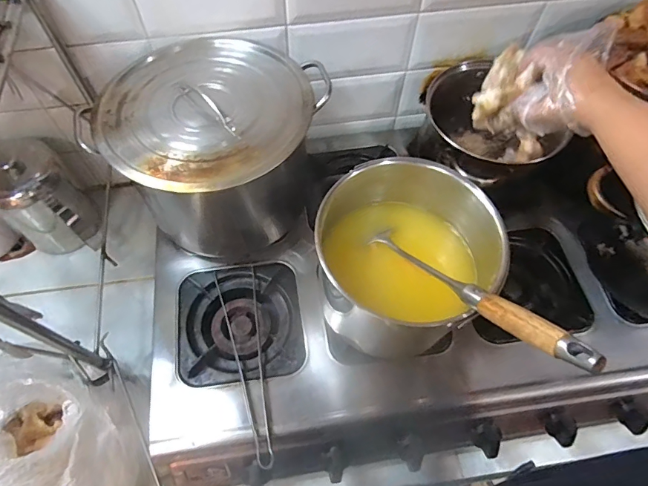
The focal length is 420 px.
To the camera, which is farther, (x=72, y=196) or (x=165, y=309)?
(x=72, y=196)

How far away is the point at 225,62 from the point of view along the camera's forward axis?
1.866 feet

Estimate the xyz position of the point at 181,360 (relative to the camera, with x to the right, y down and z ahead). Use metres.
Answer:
(-0.201, 0.166, 0.575)

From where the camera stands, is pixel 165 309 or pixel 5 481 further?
pixel 165 309

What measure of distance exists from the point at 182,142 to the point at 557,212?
599 millimetres

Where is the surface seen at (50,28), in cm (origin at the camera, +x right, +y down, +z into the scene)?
(-36.7, -28.5, 56.4)

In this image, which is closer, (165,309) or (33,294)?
(165,309)

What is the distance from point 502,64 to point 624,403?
50.7cm

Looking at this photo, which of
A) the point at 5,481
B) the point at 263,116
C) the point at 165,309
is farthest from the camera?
the point at 165,309

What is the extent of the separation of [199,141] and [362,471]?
52.1 cm

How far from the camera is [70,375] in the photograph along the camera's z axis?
1.658ft

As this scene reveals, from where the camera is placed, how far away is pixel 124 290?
2.342 feet

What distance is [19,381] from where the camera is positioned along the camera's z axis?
1.483ft

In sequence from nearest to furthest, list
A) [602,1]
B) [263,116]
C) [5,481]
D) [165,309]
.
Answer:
1. [5,481]
2. [263,116]
3. [165,309]
4. [602,1]

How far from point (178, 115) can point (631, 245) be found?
23.74 inches

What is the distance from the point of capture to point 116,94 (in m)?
0.559

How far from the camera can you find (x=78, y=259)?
0.794m

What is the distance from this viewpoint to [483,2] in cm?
64.7

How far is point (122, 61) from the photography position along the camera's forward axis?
0.638 m

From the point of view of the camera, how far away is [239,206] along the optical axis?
608 mm

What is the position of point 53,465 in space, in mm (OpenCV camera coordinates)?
(-272, 224, 400)

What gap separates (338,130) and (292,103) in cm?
23.7

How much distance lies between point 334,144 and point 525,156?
318 millimetres
